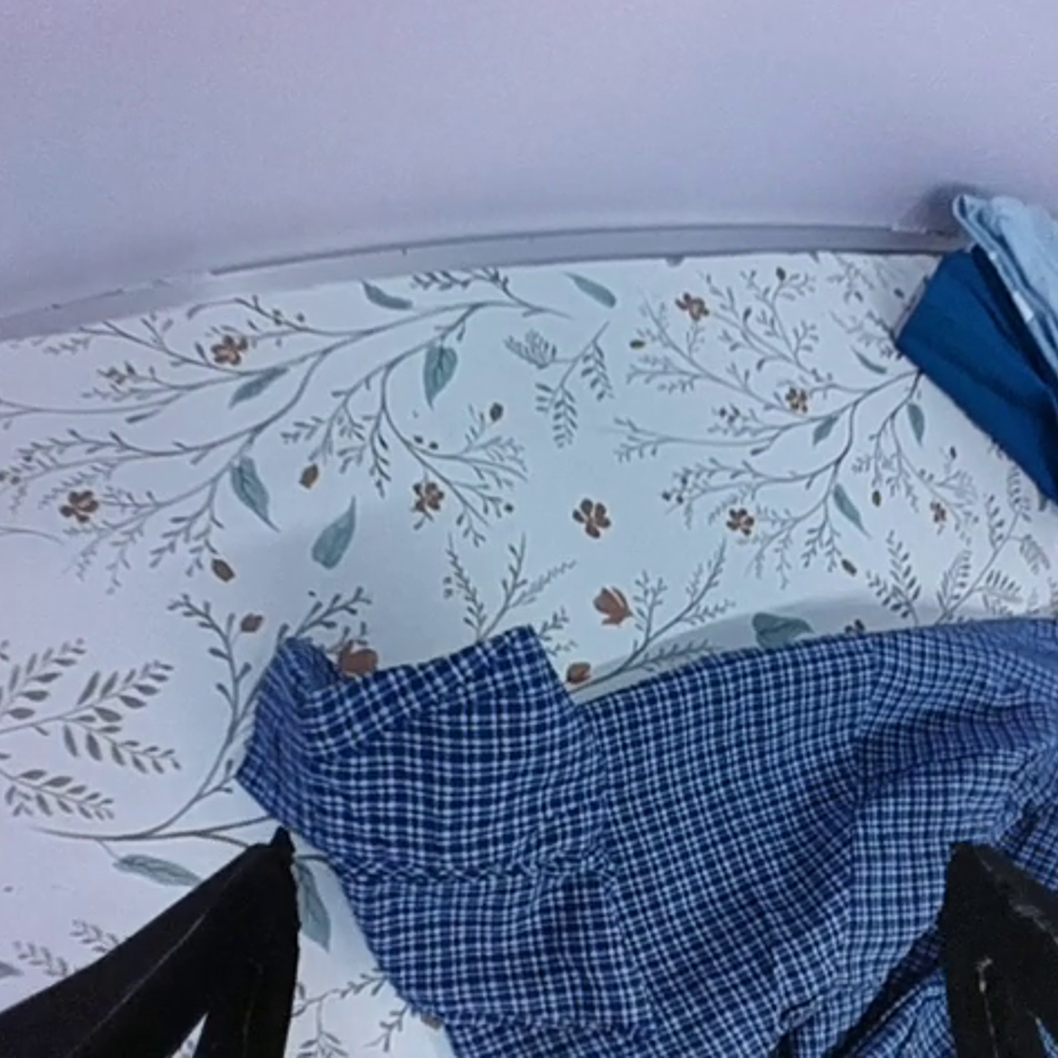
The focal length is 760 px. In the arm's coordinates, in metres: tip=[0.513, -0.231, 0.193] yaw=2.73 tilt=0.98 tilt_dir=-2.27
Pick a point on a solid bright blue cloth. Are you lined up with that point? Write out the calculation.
Solid bright blue cloth: pixel (965, 332)
Spot straight below the gripper: (447, 878)
Offset right in the picture ≈ 0.286 m
Offset up in the picture ≈ 0.299 m
Picture right, in the arm's axes = (cos(yaw), sin(yaw)) = (cos(2.73), sin(2.73)) = (-0.916, 0.400)
Picture up, in the arm's axes = (-sin(yaw), cos(yaw)) = (-0.400, -0.916)
Move = offset right * picture right + offset up * picture up = 0.286 * (-0.916, 0.400) + 0.299 * (-0.400, -0.916) = (-0.382, -0.159) m
Goal = tip + move = (0.513, -0.231) + (-0.382, -0.159) = (0.131, -0.390) m
Distance to move = sqrt((-0.382)^2 + (-0.159)^2) = 0.414 m
Lined up (within 0.02 m)? 0.414 >= 0.02, so no
